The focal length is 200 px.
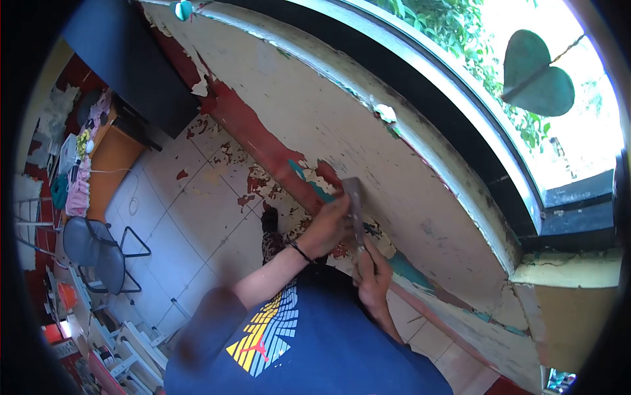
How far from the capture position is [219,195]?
1.458m

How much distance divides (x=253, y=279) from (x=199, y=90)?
2.257ft

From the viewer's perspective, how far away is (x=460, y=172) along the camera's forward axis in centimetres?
15.7

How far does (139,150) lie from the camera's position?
1.434 meters

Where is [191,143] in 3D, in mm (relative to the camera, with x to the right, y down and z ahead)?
(-1184, -498, 1504)

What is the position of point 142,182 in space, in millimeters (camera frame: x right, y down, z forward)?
(-1776, -150, 1395)

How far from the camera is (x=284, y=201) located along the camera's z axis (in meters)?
1.504

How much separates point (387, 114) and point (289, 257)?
0.306 metres

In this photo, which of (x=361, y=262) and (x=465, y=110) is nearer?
(x=465, y=110)

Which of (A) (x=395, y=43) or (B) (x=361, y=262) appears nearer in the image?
(A) (x=395, y=43)

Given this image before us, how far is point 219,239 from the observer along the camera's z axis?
1436mm

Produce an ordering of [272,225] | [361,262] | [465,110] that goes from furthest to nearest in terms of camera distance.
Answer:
[272,225] → [361,262] → [465,110]

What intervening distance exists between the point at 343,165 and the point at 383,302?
25.8 centimetres

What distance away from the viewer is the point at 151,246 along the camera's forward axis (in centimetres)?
133.1

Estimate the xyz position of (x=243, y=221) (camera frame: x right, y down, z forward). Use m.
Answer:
(-0.604, 0.180, 1.454)

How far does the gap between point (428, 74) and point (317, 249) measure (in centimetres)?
31.9

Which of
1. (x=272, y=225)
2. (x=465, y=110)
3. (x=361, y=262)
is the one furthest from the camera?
(x=272, y=225)

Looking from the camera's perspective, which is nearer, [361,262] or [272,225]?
[361,262]

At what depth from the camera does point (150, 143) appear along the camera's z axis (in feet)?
4.827

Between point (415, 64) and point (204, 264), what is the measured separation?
175.0 cm

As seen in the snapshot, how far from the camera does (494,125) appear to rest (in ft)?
0.411

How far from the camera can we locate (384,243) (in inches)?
17.15

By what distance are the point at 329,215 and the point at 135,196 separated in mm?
2138
